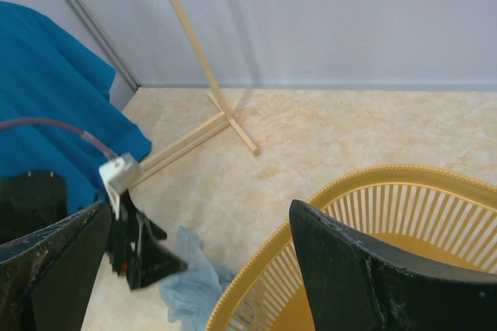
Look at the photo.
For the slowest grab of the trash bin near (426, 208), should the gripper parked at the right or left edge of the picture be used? Left
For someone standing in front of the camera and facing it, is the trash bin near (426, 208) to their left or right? Left
